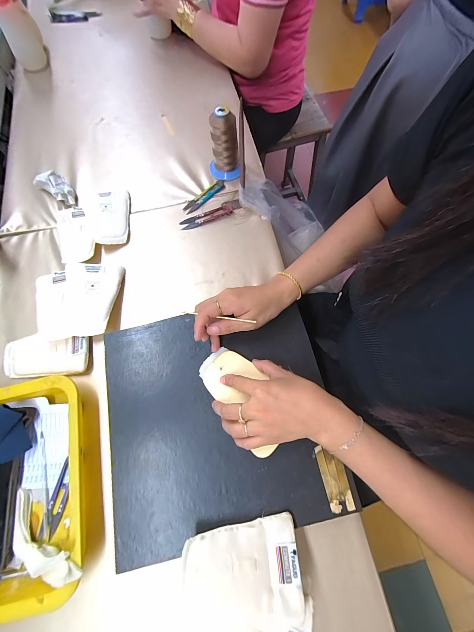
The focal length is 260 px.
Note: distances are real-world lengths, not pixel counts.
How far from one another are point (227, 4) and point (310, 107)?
0.414 meters

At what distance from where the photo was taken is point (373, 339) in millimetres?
254

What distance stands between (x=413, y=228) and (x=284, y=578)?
0.364 m

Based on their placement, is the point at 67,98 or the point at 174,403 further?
the point at 67,98

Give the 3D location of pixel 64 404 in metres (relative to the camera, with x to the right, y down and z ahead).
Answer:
(-0.252, 0.129, 0.382)

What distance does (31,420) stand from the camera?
1.213 feet

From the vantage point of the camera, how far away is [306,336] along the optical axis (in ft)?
1.309

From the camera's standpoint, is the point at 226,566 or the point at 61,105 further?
the point at 61,105

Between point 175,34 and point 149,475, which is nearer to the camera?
point 149,475

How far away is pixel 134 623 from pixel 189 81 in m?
0.986

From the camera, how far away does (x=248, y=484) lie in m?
0.333

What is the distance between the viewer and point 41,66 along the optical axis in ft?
2.081

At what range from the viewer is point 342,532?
342 mm

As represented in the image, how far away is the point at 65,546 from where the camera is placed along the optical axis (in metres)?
0.333

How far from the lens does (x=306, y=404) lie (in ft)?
0.948

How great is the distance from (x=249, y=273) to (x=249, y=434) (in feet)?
0.871

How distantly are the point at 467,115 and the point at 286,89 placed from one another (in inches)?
28.98

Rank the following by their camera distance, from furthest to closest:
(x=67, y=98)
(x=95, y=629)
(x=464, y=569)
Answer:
(x=67, y=98), (x=95, y=629), (x=464, y=569)

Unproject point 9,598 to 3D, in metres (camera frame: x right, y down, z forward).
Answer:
(-0.257, 0.319, 0.295)

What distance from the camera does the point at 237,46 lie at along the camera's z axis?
592 mm

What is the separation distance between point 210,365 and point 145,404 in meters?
0.107

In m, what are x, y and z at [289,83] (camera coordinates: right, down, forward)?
(0.145, -0.639, 0.718)

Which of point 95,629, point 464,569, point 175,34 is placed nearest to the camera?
point 464,569
